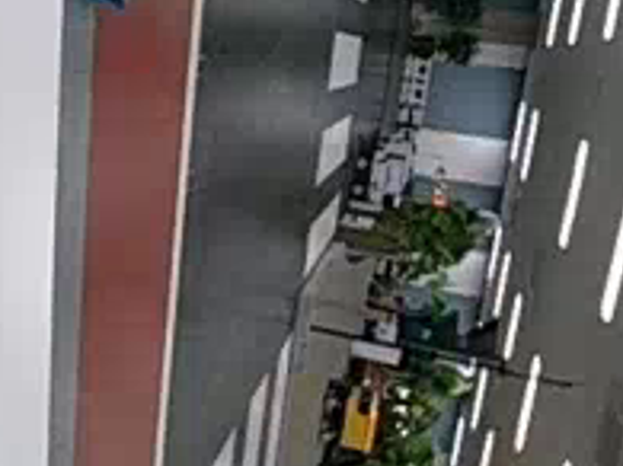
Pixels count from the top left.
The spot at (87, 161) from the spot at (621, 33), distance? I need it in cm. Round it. 660 centimetres
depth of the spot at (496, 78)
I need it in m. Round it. 13.31 metres
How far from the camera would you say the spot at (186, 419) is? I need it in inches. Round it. 153 inches
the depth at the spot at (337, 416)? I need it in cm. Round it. 975 centimetres
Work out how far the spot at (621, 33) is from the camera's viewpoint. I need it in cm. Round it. 732 centimetres
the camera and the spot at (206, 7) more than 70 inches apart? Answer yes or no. yes
